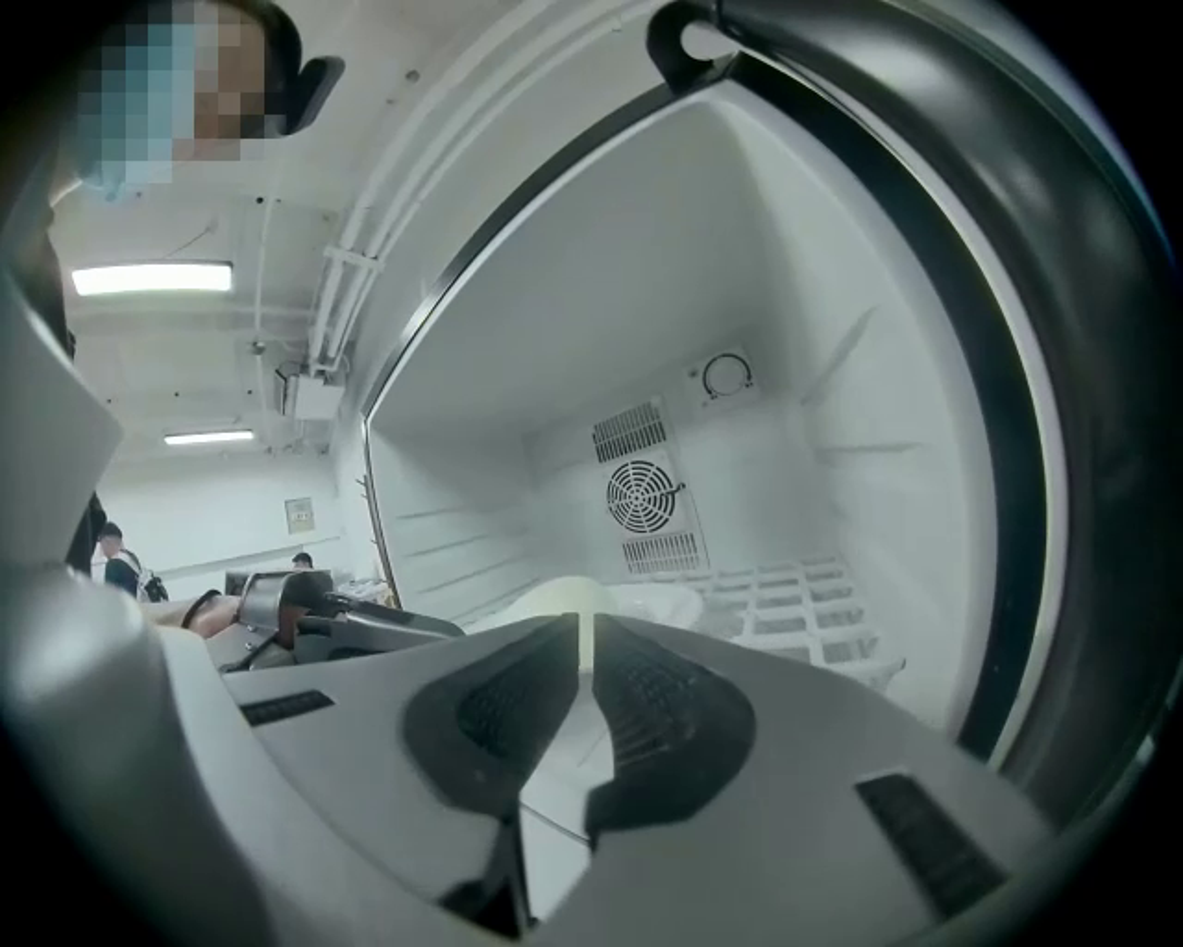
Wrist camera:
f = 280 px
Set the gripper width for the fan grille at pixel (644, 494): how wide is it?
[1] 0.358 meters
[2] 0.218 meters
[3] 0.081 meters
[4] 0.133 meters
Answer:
3
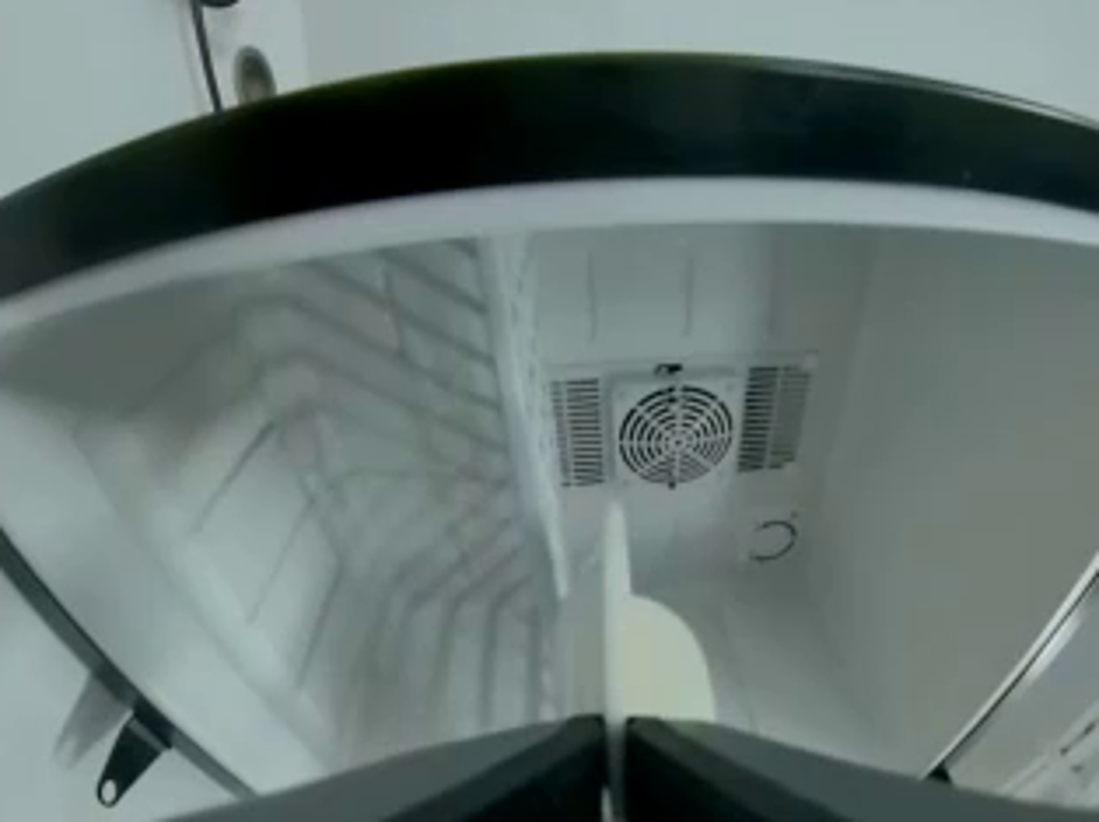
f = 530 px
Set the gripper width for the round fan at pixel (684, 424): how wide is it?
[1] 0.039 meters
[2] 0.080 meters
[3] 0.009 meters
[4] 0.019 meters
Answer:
2
